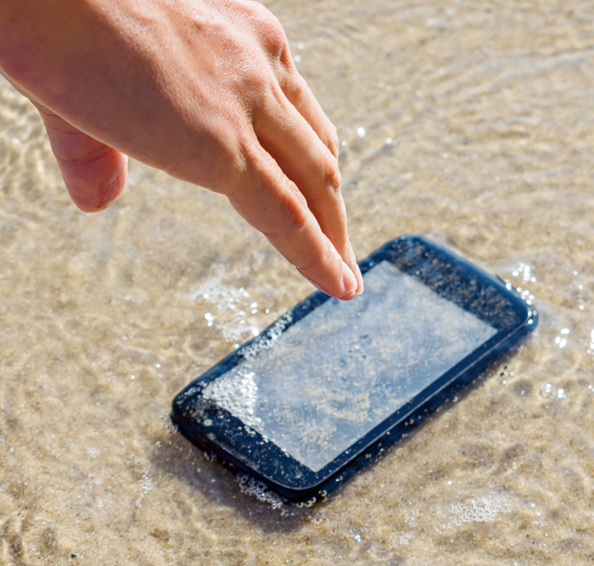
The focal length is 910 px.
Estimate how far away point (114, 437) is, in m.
0.319
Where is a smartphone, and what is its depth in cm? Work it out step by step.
Position in the image: (353, 369)
Edges: (207, 450), (504, 283)
Apparent size = sqrt((504 - 207)^2 + (450 - 283)^2) = 341 px
Actual size ≈ 12.2 cm
Depth = focal length * actual size / apparent size = 910 * 12.2 / 341 = 32.6 cm
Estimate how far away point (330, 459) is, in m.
0.301
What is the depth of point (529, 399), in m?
0.328
